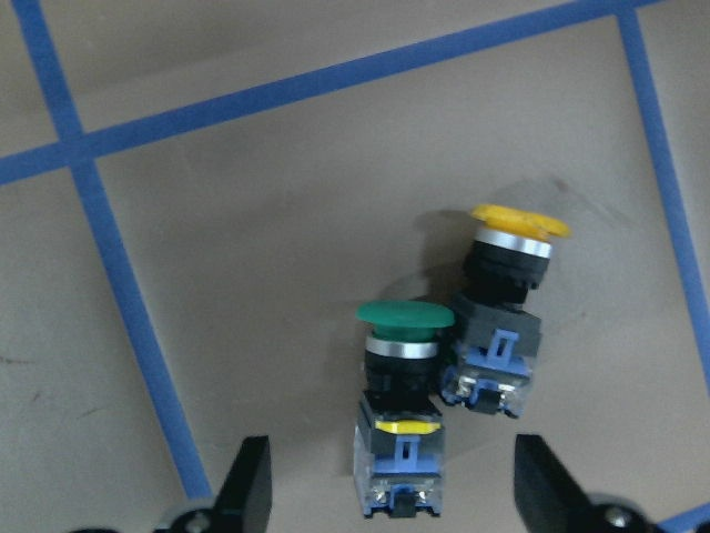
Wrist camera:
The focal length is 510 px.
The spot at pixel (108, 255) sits 20.4 centimetres from the camera.
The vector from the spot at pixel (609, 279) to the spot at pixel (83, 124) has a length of 23.2 centimetres.
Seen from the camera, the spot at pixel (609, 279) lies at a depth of 23.3 centimetres.
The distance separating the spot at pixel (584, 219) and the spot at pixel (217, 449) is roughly 18.7 centimetres.
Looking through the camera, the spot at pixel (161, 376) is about 20.8 centimetres away.
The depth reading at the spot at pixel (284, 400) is 21.4 centimetres.
